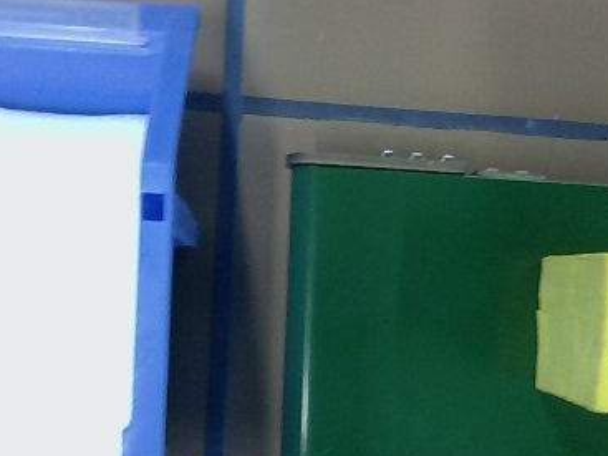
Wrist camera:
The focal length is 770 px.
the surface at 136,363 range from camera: 28.0 centimeters
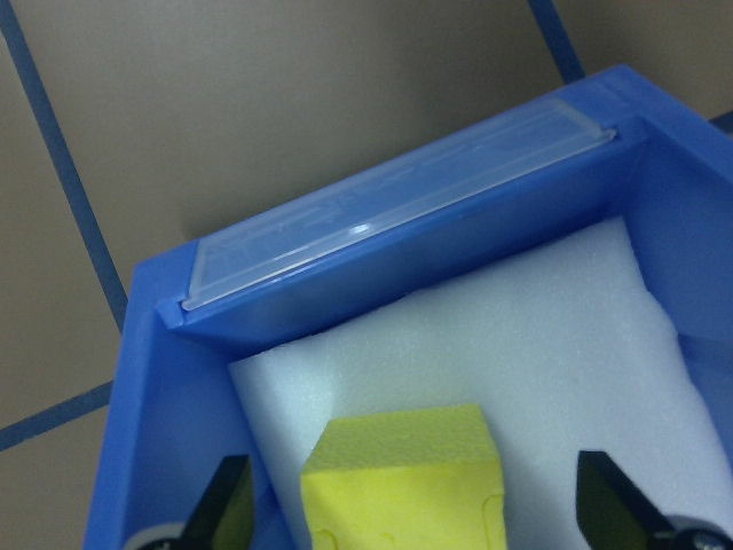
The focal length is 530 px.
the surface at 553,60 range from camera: 24.4 centimeters
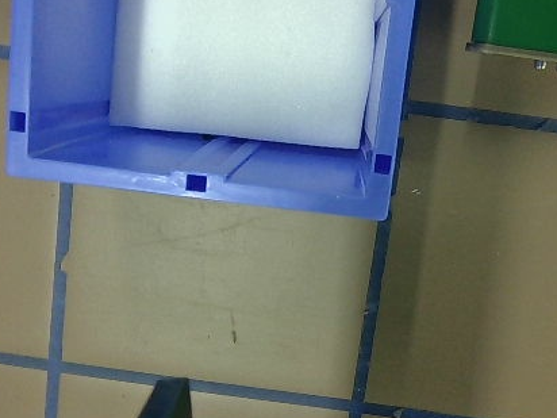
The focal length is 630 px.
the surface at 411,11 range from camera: 30.0 centimeters
